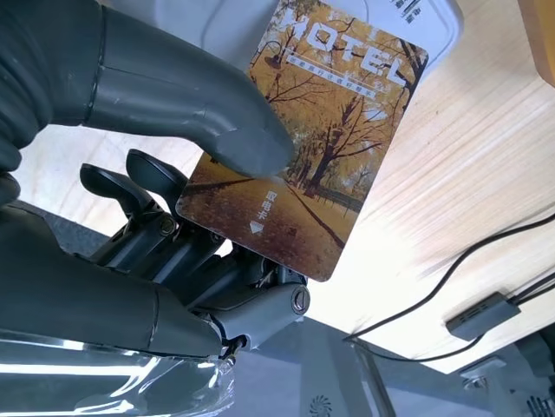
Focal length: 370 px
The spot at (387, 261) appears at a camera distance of 336 millimetres.
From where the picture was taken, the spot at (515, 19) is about 205 millimetres away.
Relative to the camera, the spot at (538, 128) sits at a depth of 266 millimetres.
